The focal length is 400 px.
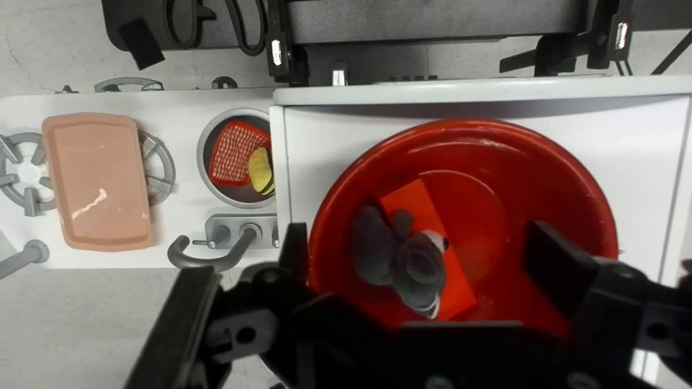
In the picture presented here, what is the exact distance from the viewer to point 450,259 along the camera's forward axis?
0.804 ft

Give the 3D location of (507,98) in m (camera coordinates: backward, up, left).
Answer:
(-0.189, 0.046, -0.077)

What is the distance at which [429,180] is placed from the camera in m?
0.248

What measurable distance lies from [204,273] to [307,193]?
0.471 ft

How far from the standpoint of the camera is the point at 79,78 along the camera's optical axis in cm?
108.1

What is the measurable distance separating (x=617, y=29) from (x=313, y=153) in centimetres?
25.4

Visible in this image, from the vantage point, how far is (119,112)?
0.628 metres

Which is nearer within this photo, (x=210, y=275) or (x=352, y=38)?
(x=210, y=275)

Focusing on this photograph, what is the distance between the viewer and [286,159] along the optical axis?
0.250m

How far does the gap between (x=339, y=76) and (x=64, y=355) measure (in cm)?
143.4

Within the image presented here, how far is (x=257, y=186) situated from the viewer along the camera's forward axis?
0.632 m

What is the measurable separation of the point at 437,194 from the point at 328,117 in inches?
3.29

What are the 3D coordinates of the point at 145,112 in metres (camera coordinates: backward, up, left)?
(-0.627, 0.130, 0.315)

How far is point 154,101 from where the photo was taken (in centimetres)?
62.4

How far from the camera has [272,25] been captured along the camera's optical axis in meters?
0.321

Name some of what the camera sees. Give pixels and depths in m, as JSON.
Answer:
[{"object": "white raised panel", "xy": [481, 91], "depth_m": 0.188}, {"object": "small soft grey doll", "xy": [405, 261], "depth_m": 0.209}, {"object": "red checked cloth", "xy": [238, 154], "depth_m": 0.649}, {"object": "round grey sink", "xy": [232, 194], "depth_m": 0.657}]

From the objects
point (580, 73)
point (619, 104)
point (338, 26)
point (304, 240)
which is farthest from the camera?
point (580, 73)

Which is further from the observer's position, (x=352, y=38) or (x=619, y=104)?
(x=352, y=38)
